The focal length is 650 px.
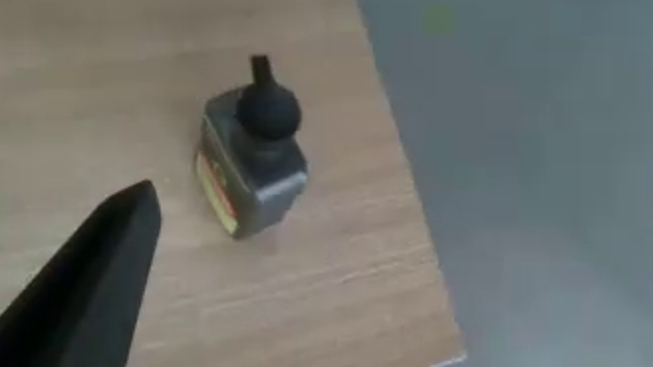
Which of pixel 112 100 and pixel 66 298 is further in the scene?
pixel 112 100

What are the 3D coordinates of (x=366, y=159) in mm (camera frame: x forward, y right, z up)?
(494, 31, 18)

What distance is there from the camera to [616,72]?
5.306 feet

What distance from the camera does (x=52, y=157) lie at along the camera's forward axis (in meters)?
0.439

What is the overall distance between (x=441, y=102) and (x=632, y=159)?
52.3cm

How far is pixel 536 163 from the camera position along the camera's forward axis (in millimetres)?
1472

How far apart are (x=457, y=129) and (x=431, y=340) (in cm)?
103.0

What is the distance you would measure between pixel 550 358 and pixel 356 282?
3.435 ft

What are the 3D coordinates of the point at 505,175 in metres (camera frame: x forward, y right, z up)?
(1.438, 0.404, 0.017)

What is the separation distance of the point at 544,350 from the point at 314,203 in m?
1.055

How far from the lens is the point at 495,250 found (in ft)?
4.514

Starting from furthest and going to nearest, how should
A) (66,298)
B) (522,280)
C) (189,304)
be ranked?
(522,280) > (189,304) > (66,298)

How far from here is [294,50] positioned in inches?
20.09

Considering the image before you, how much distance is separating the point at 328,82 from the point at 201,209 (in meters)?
0.143

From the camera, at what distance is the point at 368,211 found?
0.479 metres

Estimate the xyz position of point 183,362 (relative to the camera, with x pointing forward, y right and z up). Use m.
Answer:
(0.407, -0.090, -0.114)

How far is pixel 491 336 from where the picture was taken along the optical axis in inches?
51.90

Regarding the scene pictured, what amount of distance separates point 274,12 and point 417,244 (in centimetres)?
21.3

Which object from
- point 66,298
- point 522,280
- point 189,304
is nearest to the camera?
point 66,298

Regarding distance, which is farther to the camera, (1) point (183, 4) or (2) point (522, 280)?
(2) point (522, 280)

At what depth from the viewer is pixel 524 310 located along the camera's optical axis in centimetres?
135.6

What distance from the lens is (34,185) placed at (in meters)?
0.429
